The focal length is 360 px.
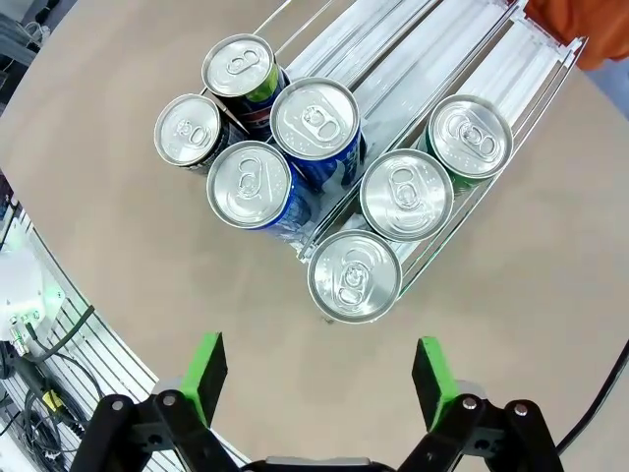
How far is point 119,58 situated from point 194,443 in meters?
0.478

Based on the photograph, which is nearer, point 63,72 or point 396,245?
point 396,245

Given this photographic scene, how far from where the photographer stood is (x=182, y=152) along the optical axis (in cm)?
22.4

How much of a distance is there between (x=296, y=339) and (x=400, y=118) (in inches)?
9.39

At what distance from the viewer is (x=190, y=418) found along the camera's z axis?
0.283 ft

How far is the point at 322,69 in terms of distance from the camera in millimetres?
327

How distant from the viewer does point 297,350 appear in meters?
0.341

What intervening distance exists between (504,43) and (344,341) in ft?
1.187

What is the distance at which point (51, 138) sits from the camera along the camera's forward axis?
15.33 inches

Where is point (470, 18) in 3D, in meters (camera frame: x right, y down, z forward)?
(0.173, -0.249, 0.305)

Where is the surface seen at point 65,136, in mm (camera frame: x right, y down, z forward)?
(-341, -149, 385)

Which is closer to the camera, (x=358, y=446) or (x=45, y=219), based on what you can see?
(x=358, y=446)

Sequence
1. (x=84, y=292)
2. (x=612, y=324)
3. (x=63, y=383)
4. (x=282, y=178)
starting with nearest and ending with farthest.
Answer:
(x=282, y=178)
(x=612, y=324)
(x=84, y=292)
(x=63, y=383)

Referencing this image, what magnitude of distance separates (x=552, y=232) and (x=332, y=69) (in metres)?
0.280

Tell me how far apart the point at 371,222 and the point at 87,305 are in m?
0.555

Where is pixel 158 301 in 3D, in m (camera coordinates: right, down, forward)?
(-0.171, 0.063, 0.362)

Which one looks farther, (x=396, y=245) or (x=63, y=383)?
(x=63, y=383)

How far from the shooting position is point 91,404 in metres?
0.530

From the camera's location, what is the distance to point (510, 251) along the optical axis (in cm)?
31.0

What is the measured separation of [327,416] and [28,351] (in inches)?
23.01

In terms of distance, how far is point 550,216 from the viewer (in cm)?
30.3

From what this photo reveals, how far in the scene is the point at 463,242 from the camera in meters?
0.317

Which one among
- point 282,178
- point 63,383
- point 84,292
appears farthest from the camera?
point 63,383
